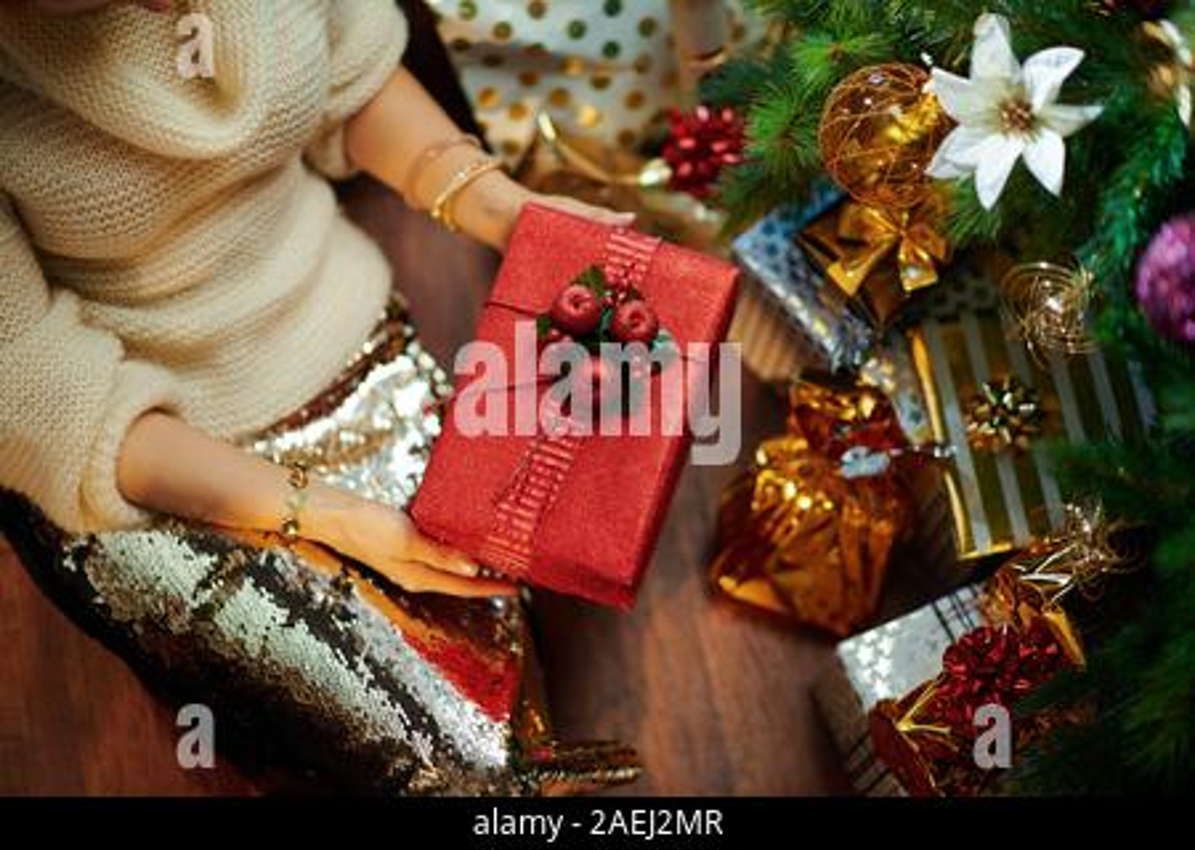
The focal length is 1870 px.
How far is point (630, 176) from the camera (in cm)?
172.7
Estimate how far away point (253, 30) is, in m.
1.27
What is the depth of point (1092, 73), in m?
1.17
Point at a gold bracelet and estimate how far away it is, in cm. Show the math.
Pixel: (296, 500)
Edges: (290, 540), (301, 463)
Apparent size = sqrt((301 - 290)^2 + (540 - 463)^2) = 78 px
Real size ≈ 5.7 cm
Depth = focal length * real size / apparent size = 1870 * 5.7 / 78 = 136.7 cm
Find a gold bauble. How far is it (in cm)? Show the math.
Pixel: (882, 134)
Edges: (877, 205), (888, 65)
Apparent size = sqrt((888 - 877)^2 + (205 - 65)^2) = 140 px
Real size ≈ 9.6 cm
Depth = focal length * real size / apparent size = 1870 * 9.6 / 140 = 128.2 cm
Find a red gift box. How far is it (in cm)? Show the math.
Pixel: (551, 471)
Edges: (524, 577), (630, 232)
Apparent size = sqrt((630 - 524)^2 + (577 - 232)^2) = 361 px
Real size ≈ 24.9 cm
Depth = focal length * real size / apparent size = 1870 * 24.9 / 361 = 129.0 cm
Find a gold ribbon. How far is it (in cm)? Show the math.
Pixel: (888, 240)
Edges: (827, 269), (944, 237)
Apparent size = sqrt((944 - 827)^2 + (269 - 237)^2) = 121 px
Real size ≈ 9.4 cm
Depth = focal length * real size / apparent size = 1870 * 9.4 / 121 = 145.3 cm
